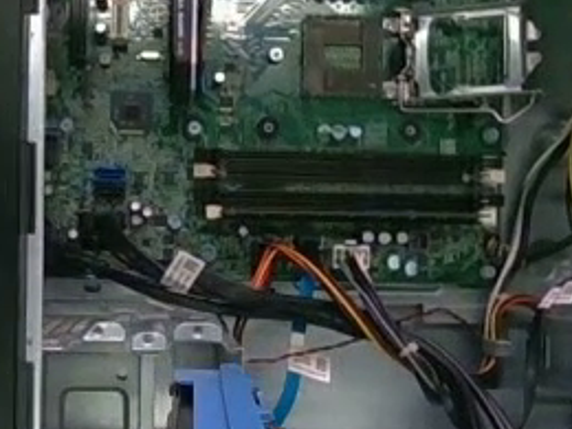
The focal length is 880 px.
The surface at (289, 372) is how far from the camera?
About 41.4 cm from the camera.
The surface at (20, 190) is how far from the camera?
About 29.4 cm from the camera.
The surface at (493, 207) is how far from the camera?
About 47.7 cm from the camera.
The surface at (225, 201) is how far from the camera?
About 45.0 cm from the camera.
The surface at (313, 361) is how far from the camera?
About 42.3 cm from the camera.
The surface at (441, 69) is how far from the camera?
About 48.2 cm from the camera.
